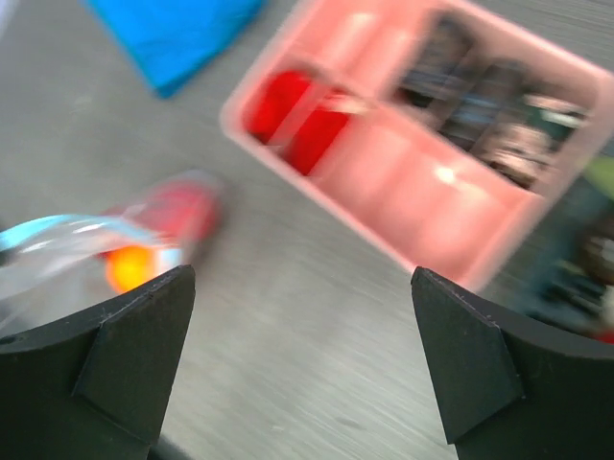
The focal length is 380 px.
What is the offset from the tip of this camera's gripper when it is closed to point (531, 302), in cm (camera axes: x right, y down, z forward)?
(19.0, 4.3, 16.3)

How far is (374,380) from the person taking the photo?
1.367 feet

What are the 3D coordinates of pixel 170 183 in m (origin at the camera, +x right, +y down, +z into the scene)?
(-0.189, -0.063, 0.514)

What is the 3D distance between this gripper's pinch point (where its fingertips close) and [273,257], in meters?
0.32

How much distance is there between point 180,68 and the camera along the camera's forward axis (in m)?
0.51

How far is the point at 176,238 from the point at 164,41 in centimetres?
28.6

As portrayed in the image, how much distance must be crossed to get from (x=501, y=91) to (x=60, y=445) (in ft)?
1.28

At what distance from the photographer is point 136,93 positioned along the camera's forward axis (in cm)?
54.7

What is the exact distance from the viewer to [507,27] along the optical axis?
0.35 metres

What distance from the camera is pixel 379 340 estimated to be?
421 millimetres

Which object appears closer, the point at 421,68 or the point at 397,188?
the point at 421,68

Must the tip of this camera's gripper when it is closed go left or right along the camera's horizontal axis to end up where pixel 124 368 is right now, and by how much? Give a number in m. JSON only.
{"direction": "left", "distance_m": 0.043}

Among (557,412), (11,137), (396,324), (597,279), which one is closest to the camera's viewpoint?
(557,412)

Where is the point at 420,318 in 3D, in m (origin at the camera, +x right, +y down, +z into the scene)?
(0.041, 0.033, 0.138)

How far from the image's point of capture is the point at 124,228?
0.28m

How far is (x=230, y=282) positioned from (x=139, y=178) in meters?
0.20

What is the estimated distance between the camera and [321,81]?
403 millimetres

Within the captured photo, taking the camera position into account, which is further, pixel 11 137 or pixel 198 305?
pixel 11 137

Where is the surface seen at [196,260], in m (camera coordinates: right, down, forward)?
(-0.146, 0.040, 0.490)

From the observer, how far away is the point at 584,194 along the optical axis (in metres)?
0.39

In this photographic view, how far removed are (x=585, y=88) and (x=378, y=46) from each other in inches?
8.84

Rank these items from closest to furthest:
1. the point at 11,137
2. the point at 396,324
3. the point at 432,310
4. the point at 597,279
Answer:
the point at 432,310 → the point at 597,279 → the point at 396,324 → the point at 11,137

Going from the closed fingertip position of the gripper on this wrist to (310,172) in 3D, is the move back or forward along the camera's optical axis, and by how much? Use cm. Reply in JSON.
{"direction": "forward", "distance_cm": 24.8}

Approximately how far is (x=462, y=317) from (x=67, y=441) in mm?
95

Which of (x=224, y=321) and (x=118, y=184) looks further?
(x=118, y=184)

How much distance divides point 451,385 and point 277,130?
1.146 ft

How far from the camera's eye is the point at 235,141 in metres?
0.49
